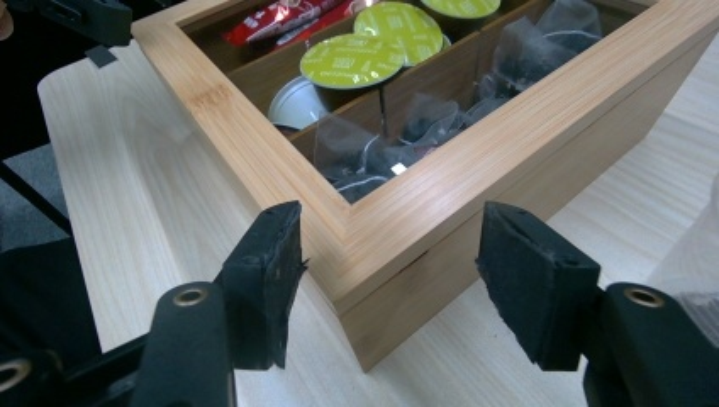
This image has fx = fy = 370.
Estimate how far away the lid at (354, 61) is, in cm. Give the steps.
Real span ≈ 5.2 cm
Endpoints: (300, 61), (402, 61)
Span in pixels = 402 - 300 = 102 px
Depth = focal length × real span / span in pixels = 370 × 5.2 / 102 = 18.9 cm
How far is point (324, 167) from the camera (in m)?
0.169
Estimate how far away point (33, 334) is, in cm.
25.1
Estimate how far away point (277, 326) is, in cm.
7.4
